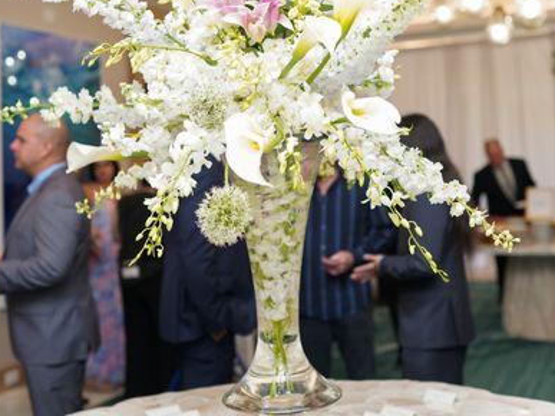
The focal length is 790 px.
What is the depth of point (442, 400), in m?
1.632
